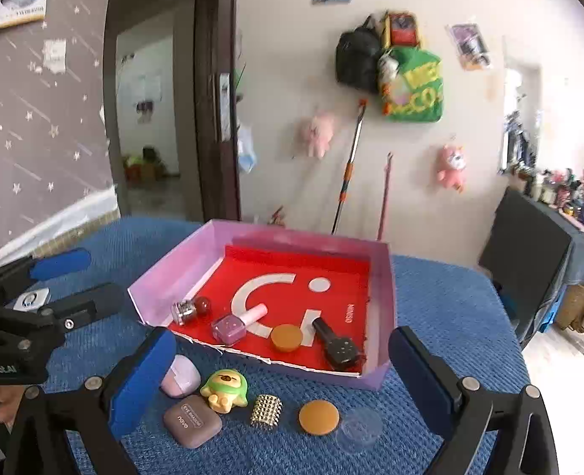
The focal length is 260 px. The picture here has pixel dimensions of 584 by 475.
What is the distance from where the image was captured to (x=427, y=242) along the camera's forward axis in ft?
4.71

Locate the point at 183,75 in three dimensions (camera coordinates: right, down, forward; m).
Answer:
(-0.672, -1.046, 1.320)

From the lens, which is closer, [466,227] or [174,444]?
[174,444]

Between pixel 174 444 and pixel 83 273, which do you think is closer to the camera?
pixel 174 444

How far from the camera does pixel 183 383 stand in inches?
8.56

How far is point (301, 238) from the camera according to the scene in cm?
42.4

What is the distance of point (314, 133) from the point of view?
126.1 centimetres

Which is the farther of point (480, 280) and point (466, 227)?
point (466, 227)

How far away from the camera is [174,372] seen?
0.739ft

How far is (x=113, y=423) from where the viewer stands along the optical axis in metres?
0.05

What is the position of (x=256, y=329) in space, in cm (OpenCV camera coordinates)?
(-4.5, 11.8, 31.8)

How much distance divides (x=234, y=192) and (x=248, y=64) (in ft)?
3.03

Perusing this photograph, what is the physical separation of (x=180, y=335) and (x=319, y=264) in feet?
0.81

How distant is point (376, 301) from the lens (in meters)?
0.36

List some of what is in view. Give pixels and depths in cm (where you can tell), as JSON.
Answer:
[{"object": "pink-walled box", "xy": [382, 290]}, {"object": "clear round lid", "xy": [358, 428]}, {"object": "mauve eyeshadow case", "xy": [192, 420], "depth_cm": 18.4}, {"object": "orange disc", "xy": [318, 417], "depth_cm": 19.7}, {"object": "green-hooded figurine", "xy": [223, 388], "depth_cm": 20.7}, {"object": "studded gold cylinder", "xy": [266, 410], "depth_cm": 19.7}]

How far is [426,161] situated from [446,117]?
28.1 cm

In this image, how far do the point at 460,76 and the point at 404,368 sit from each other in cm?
153.9

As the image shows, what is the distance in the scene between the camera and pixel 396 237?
4.863 ft
